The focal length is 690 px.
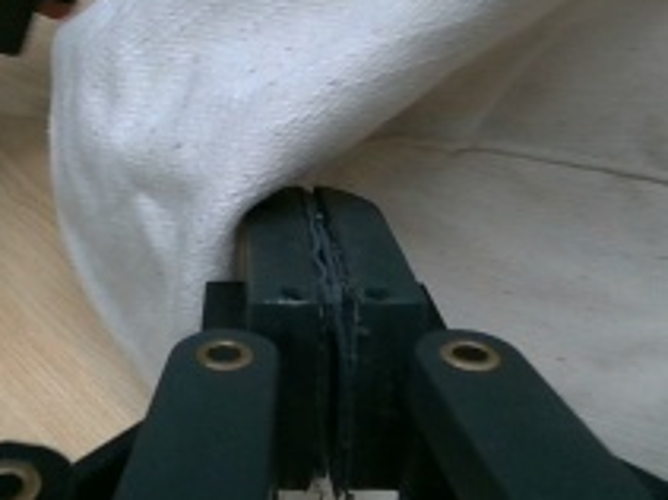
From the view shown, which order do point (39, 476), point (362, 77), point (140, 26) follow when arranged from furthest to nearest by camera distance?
point (140, 26) > point (362, 77) > point (39, 476)

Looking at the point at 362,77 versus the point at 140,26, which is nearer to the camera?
the point at 362,77

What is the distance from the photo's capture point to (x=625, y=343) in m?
0.17

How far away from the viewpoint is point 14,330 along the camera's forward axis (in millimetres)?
184

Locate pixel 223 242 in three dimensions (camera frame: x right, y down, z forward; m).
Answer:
(-0.018, -0.001, 0.109)

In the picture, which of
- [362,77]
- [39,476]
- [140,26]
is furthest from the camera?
[140,26]

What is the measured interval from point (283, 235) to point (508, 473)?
4.8cm

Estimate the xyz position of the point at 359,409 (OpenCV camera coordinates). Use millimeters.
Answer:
(3, 18, 82)

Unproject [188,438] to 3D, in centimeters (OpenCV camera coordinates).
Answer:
(-1.3, 1.6, 5.9)

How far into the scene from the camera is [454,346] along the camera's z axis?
75mm

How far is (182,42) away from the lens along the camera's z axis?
128mm

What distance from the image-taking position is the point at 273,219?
0.10 m

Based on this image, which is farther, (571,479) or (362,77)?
(362,77)

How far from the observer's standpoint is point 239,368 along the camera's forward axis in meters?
0.07

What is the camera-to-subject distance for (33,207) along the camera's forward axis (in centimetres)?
20.6

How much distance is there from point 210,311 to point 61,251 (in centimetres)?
12.5

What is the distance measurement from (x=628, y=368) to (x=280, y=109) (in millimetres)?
110

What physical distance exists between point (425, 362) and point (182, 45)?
3.34 inches

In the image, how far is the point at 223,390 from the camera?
0.07 metres

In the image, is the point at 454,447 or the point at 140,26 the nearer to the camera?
the point at 454,447

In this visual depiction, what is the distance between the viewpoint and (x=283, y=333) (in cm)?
8.1

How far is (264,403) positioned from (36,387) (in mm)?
133
